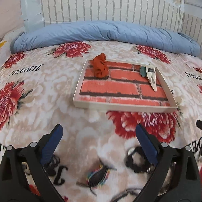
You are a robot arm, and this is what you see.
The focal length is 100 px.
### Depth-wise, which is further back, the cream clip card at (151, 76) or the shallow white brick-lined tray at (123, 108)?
cream clip card

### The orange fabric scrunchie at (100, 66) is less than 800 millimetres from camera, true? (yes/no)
Yes.

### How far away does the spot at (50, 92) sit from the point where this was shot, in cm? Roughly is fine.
30

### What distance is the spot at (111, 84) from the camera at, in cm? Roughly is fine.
33

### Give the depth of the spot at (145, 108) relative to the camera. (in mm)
251

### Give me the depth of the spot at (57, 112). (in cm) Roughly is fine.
26

